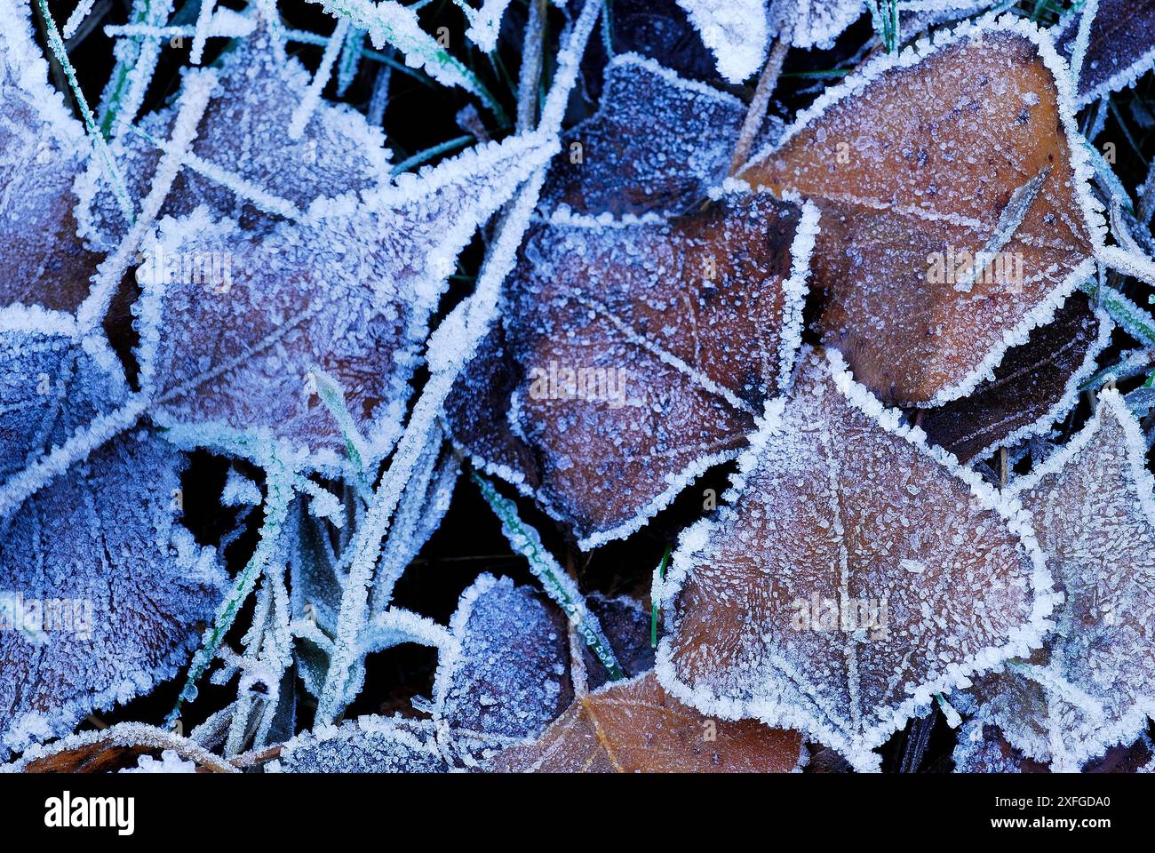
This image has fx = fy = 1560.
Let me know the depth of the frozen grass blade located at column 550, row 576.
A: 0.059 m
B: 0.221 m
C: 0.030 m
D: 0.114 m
B: 0.221 m

